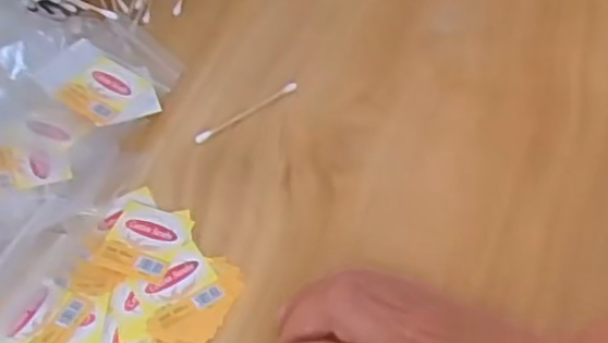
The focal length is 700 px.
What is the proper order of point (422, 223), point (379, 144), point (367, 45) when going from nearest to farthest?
point (422, 223), point (379, 144), point (367, 45)

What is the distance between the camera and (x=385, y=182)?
39.3cm

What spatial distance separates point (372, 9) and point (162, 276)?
0.795 ft

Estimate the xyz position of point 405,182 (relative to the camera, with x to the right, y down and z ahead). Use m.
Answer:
(0.057, 0.006, 0.394)

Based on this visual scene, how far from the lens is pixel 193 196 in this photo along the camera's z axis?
0.390 metres

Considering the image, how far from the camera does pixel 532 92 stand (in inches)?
16.87

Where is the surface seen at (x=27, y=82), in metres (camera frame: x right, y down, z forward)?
(-0.167, -0.054, 0.427)

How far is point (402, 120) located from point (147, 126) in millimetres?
153

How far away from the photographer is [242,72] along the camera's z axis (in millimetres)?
452

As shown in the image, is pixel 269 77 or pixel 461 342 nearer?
pixel 461 342

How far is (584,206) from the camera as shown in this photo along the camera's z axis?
36.8 cm

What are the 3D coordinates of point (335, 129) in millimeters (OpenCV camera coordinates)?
(19, -25, 422)

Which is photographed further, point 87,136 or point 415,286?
point 87,136

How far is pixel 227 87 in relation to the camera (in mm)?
442

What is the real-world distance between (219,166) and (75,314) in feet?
0.367

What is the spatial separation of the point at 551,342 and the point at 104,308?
0.695 ft

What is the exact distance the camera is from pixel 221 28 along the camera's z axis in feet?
1.583

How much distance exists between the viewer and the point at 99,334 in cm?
34.4

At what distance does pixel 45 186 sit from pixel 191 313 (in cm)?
11.0

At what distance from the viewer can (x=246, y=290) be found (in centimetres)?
35.3

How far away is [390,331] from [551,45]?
25.0 cm

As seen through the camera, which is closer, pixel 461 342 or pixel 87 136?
pixel 461 342

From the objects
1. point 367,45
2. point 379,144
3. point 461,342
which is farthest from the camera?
point 367,45
